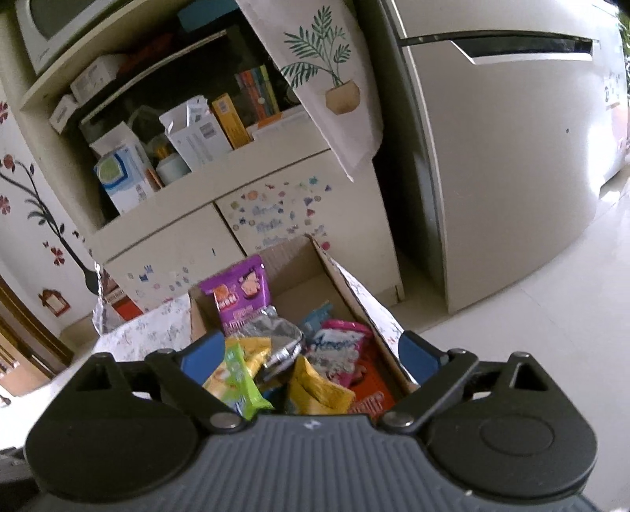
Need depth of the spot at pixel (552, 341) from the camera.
Approximately 0.44 m

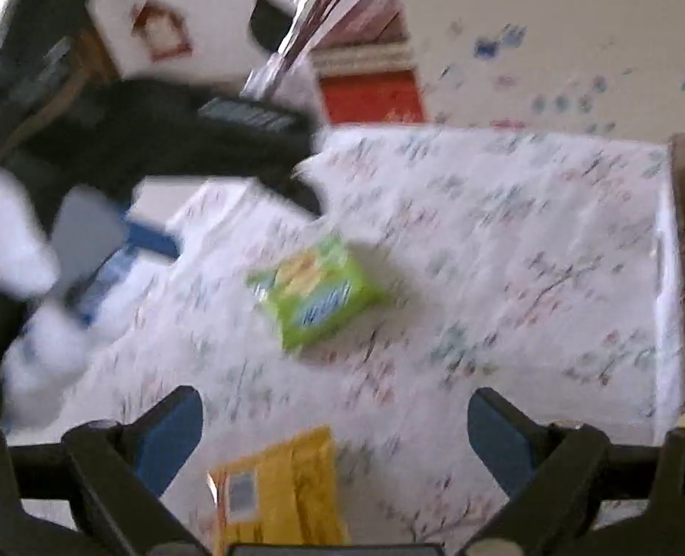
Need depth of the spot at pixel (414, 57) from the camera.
Approximately 0.40 m

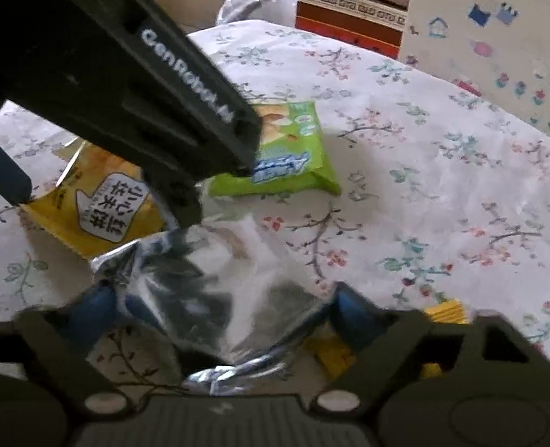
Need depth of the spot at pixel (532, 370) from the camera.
Approximately 0.06 m

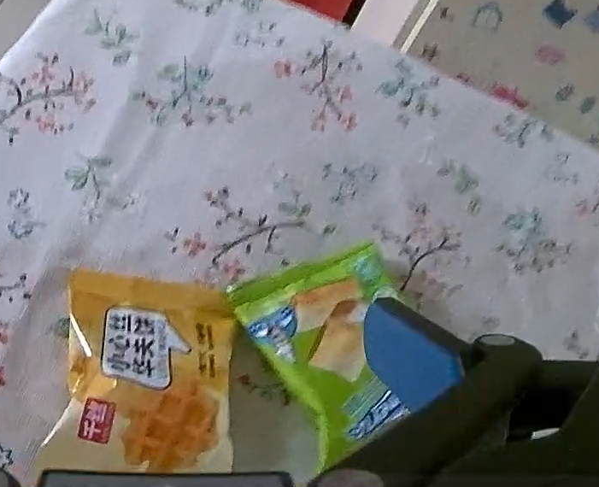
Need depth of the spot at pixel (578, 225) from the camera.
Approximately 0.34 m

